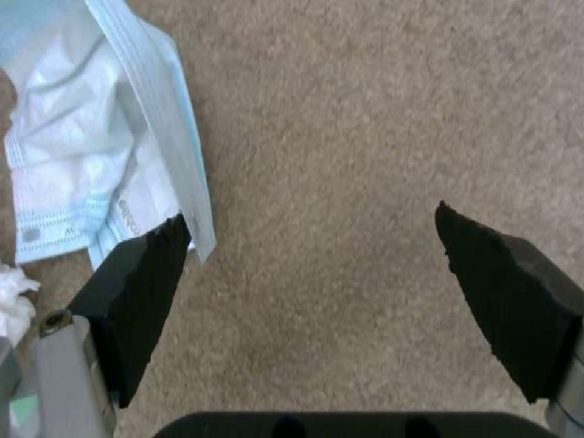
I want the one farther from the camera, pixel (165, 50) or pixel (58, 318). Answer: Between pixel (165, 50) and pixel (58, 318), the one lying at greater depth is pixel (165, 50).
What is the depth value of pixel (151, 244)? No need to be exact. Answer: The distance from the camera to pixel (151, 244) is 9 cm.
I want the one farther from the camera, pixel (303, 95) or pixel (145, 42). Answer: Between pixel (303, 95) and pixel (145, 42), the one lying at greater depth is pixel (303, 95).
